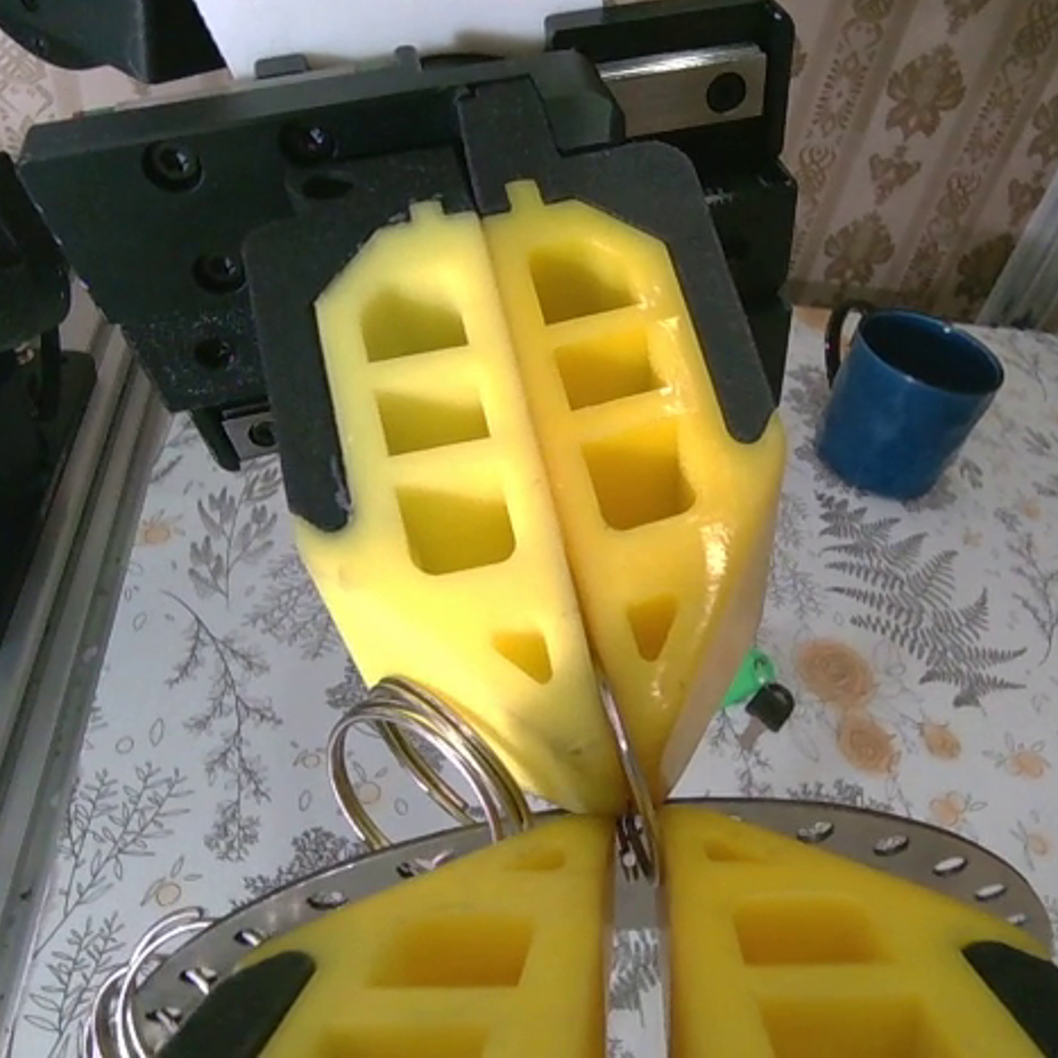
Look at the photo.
true width of the blue mug (cm):
8.7
depth of the blue mug (cm):
48.3
